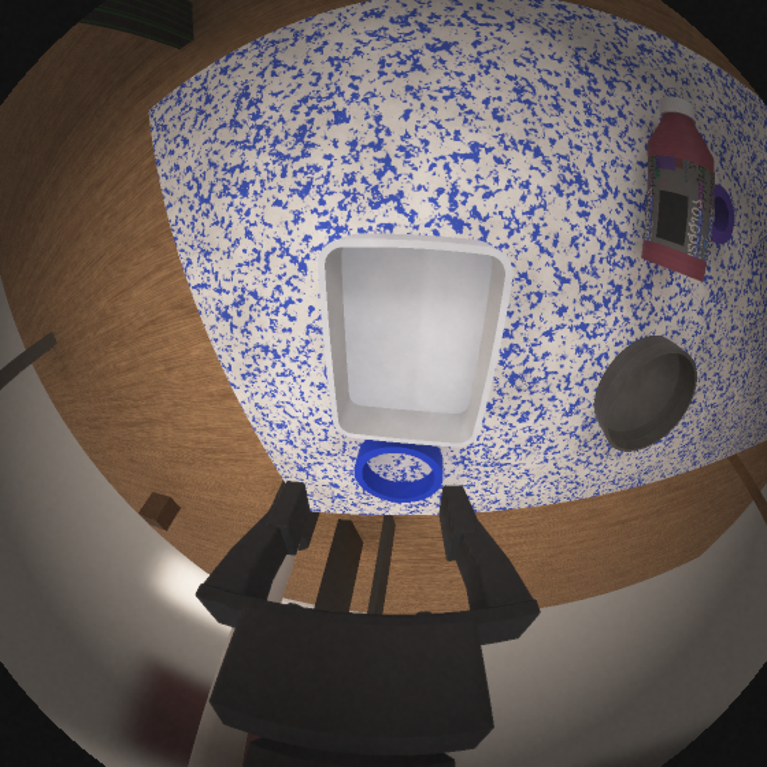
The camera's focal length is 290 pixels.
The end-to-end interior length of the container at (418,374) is 0.146 metres.
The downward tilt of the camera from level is 56 degrees.
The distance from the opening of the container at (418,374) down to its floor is 0.038 metres.
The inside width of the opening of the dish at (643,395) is 0.114 metres.
